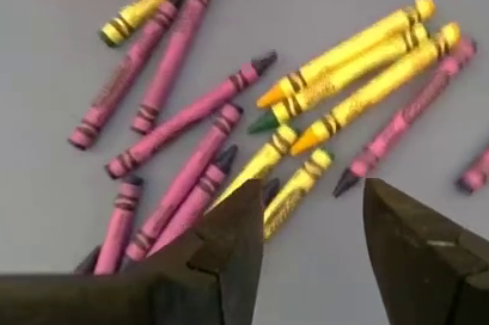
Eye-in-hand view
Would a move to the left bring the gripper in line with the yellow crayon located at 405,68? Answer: no
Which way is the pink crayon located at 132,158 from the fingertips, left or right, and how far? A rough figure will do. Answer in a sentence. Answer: The horizontal offset in the image from the tool tip to the pink crayon located at 132,158 is 7 cm left.
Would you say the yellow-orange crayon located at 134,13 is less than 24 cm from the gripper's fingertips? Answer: yes
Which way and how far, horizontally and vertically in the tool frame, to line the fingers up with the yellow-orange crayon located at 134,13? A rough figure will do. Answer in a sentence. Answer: The in-plane displacement from the gripper axis to the yellow-orange crayon located at 134,13 amounts to 8 cm left and 4 cm up.
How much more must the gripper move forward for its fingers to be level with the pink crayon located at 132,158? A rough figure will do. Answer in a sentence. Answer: To be level with the pink crayon located at 132,158, the gripper must still advance 6 cm.
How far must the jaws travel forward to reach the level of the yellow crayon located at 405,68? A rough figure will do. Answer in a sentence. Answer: The gripper's remaining advance to be level with the yellow crayon located at 405,68 is 7 cm.
